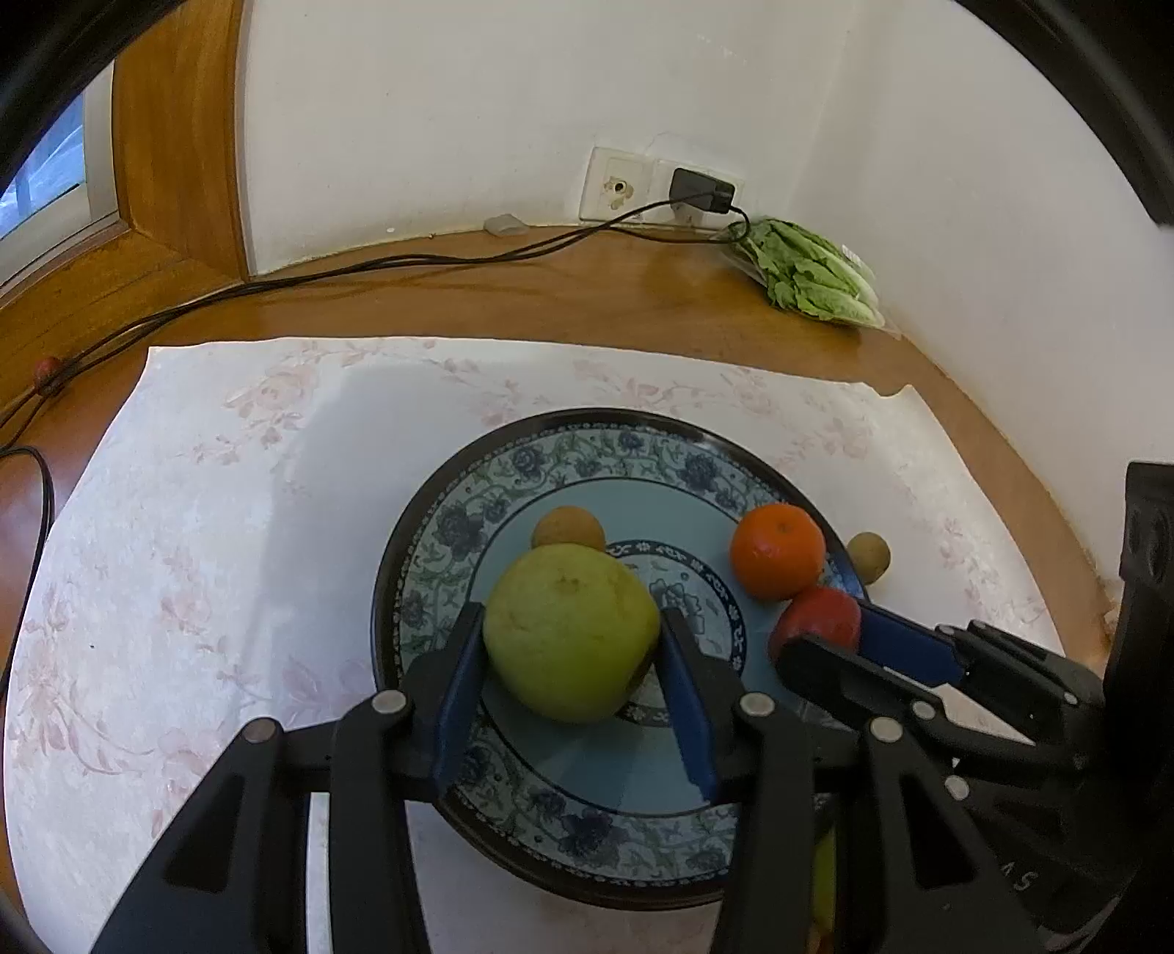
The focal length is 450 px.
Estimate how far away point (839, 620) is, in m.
0.12
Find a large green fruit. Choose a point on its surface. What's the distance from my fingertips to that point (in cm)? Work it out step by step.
Where the fingertips would meet: pixel (567, 618), depth: about 13.1 cm
Large green fruit: pixel (572, 624), depth: about 9.6 cm
Ahead = object depth - fingertip depth = 9.6 - 13.1 = -3.5 cm
Right of the fingertips: about 0.1 cm
Down from the fingertips: about -0.8 cm
Distance = sqrt(ahead^2 + right^2 + down^2) = sqrt((-3.5)^2 + 0.1^2 + (-0.8)^2) = 3.6 cm
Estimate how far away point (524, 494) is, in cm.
16.0
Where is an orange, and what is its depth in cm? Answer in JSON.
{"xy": [776, 548], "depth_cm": 13.9}
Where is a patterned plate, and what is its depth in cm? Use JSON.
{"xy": [593, 813], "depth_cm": 9.9}
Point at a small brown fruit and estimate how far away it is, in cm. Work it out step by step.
Position in the image: (569, 525)
Opposite edges: (535, 525), (602, 529)
Apparent span = sqrt((602 - 535)^2 + (529 - 525)^2) = 67 px
Real span: about 2.1 cm
Depth = focal length * real span / apparent span = 450 * 2.1 / 67 = 14.1 cm
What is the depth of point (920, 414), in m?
0.30
